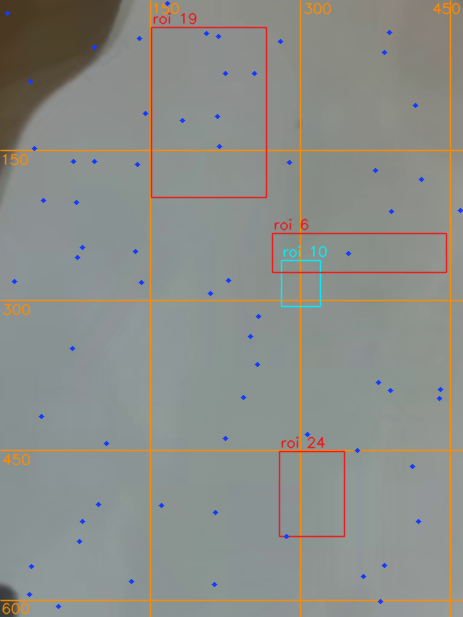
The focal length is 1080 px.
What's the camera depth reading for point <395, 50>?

Around 49 cm.

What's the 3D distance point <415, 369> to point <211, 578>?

Roughly 13 cm.

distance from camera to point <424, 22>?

49 cm.

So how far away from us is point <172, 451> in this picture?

It's about 45 cm away.

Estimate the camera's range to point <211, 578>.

Around 46 cm.

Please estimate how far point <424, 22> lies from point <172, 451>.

~22 cm

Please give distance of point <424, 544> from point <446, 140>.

Around 18 cm, point to point.

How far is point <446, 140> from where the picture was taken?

50 cm.

